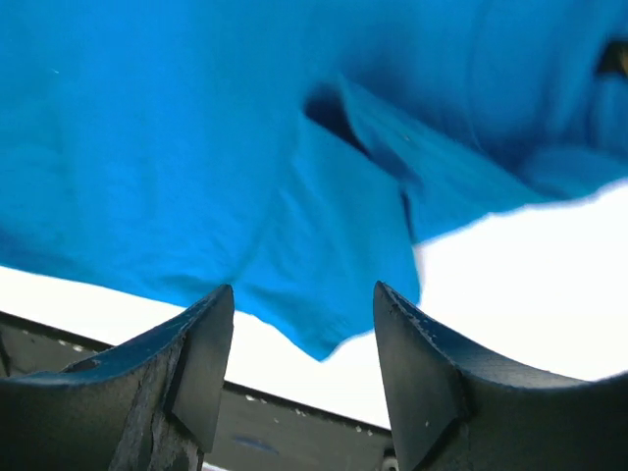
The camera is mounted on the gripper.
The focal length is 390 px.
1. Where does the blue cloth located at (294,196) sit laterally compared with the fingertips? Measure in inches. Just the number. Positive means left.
0.3
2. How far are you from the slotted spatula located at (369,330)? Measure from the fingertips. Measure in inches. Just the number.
no slotted spatula visible
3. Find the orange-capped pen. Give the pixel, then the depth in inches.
orange-capped pen not found
